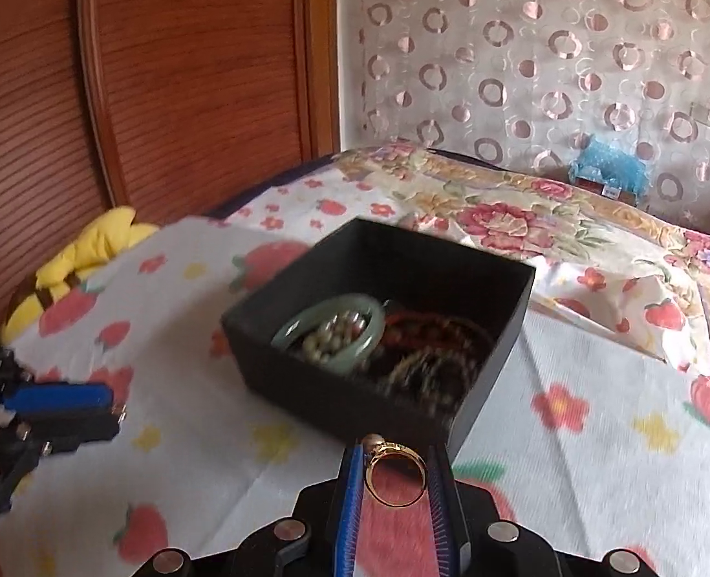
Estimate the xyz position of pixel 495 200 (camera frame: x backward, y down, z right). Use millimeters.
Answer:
(-1122, -274, 409)

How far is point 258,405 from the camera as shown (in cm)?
21.9

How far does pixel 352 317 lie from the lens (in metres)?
0.243

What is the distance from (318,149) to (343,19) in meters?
1.154

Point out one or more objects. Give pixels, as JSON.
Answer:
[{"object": "gold ring", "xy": [396, 480]}]

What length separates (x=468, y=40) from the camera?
1.646 m

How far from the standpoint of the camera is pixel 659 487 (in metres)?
0.146

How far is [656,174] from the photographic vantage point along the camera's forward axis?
143.8cm

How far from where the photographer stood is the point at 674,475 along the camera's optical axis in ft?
0.489

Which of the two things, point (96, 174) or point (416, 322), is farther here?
point (96, 174)

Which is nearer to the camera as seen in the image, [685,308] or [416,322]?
[416,322]

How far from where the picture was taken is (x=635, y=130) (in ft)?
4.692

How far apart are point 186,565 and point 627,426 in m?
0.229

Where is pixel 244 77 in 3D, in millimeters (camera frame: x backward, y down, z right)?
(-1014, -620, -329)

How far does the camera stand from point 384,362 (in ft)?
0.692

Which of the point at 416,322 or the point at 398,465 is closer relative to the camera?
the point at 398,465

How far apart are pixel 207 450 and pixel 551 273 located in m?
0.771

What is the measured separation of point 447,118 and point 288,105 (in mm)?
1055
